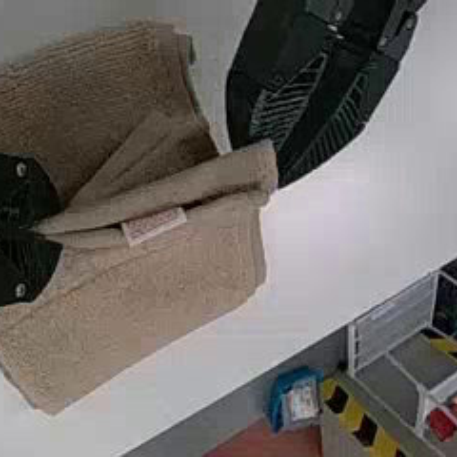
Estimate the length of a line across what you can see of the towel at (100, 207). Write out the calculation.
Real size ≈ 19.3 cm
Edge pixels: (37, 52), (157, 347)
Apparent size = √((157 - 37)² + (347 - 52)²) = 318 px
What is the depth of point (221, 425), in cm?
192.3
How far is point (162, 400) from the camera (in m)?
0.375
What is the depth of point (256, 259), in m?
0.291
